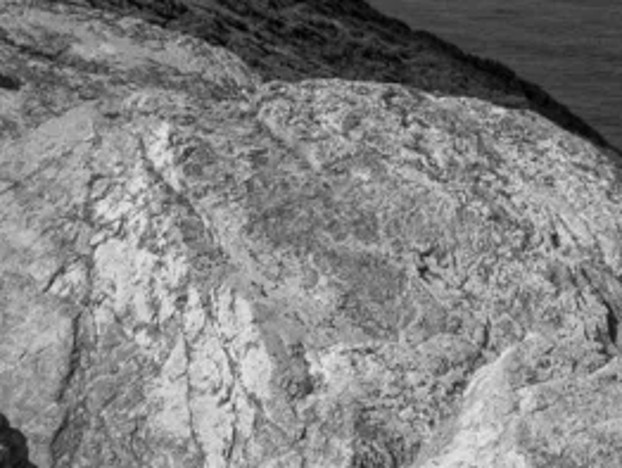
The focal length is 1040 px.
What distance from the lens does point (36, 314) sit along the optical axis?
9766mm

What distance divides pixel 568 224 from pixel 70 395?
526 cm

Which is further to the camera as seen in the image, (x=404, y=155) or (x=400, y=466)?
(x=404, y=155)

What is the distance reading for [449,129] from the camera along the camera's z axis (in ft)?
38.7

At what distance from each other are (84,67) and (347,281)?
798 centimetres

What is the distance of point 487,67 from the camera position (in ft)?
158

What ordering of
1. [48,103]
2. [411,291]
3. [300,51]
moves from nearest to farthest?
[411,291]
[48,103]
[300,51]

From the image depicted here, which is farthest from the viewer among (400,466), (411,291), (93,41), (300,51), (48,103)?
(300,51)

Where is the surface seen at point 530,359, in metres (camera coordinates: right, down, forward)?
(1.94, 1.11, 9.03)

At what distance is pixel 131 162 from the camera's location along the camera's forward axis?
35.3 feet

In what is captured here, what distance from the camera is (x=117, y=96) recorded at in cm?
1522

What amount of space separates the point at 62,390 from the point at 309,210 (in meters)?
2.90

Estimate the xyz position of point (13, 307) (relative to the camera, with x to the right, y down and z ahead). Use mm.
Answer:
(-2668, 657, 9839)

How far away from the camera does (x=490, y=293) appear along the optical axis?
32.9 feet

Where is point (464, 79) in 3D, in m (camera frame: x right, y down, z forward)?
(5.85, -5.90, 39.06)

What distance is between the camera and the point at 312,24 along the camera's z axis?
36944 millimetres

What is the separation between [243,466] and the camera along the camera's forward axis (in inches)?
334

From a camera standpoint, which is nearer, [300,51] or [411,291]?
[411,291]

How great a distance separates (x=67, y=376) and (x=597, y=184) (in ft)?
19.7

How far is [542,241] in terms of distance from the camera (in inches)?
416

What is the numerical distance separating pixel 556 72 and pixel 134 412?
70.9 metres

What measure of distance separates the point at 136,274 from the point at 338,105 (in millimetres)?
3356

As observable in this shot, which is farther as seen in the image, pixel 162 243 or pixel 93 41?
pixel 93 41
